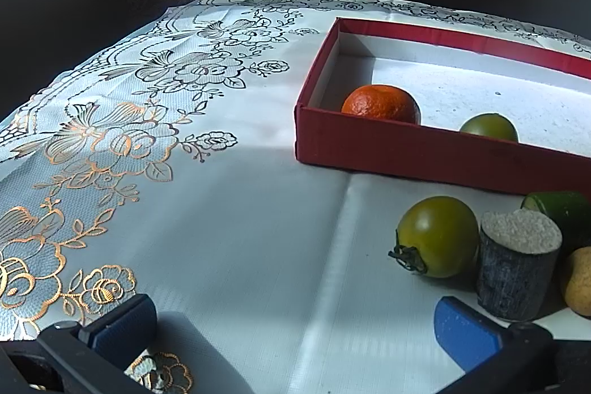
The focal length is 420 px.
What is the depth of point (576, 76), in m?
0.32
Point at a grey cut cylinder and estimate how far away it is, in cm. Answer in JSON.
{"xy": [518, 263], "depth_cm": 13.6}
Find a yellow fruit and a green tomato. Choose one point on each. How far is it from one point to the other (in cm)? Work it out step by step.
Yellow fruit: pixel (590, 282), depth ≈ 13.6 cm
Green tomato: pixel (437, 226), depth ≈ 15.0 cm
Gap in the image plane ≈ 6.9 cm
Depth gap = 15.0 - 13.6 = 1.4 cm
Straight-line distance = sqrt(gap in the image plane^2 + depth gap^2) = sqrt(6.9^2 + 1.4^2) = 7.0 cm
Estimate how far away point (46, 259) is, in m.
0.17
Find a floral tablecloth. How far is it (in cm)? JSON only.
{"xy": [92, 179], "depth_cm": 21.5}
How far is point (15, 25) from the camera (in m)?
0.54
